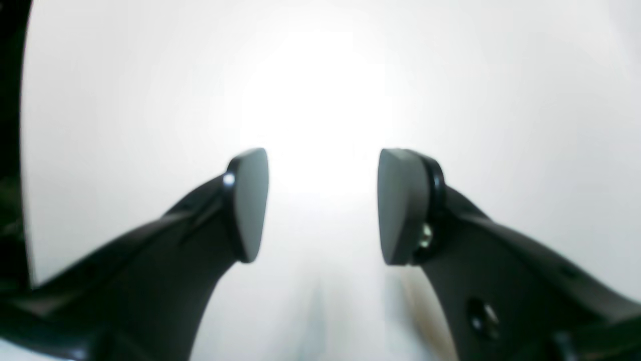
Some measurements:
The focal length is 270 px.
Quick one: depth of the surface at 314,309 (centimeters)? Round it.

I'd say 21 centimeters.

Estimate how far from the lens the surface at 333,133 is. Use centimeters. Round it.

Somewhere near 23 centimeters.

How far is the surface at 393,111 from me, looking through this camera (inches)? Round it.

It's about 9 inches away.

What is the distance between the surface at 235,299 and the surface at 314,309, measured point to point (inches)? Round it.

Straight line: 3 inches.

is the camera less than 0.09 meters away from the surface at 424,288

no

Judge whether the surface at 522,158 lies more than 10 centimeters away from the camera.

yes

